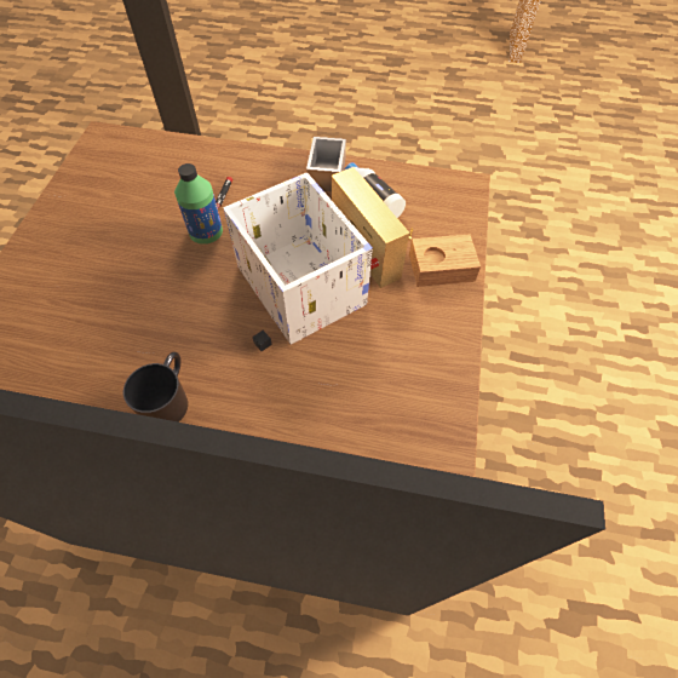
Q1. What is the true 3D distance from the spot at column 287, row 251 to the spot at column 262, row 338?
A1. About 8.0 inches

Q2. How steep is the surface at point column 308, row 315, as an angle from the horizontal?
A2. About 90°

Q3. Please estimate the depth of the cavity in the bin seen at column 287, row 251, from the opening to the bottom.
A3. About 5.6 inches

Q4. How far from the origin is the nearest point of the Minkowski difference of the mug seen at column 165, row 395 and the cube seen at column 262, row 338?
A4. About 4.7 inches

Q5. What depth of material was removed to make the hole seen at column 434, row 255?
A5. About 0.4 inches

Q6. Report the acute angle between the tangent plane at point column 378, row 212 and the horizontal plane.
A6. About 0°

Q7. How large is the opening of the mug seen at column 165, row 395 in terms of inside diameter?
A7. About 3.0 inches

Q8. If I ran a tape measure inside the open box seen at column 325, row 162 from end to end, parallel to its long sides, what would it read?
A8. About 3.5 inches

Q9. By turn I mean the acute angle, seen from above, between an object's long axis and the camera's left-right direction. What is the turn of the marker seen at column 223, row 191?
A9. About 78°

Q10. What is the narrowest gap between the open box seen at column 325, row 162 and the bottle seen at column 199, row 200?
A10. About 7.7 inches

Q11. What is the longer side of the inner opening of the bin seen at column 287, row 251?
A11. About 7.2 inches

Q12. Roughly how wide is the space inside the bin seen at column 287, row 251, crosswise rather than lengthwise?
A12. About 5.6 inches

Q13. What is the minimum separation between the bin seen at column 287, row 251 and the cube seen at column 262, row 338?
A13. About 1.0 inches

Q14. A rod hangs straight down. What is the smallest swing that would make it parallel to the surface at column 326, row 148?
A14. About 0°

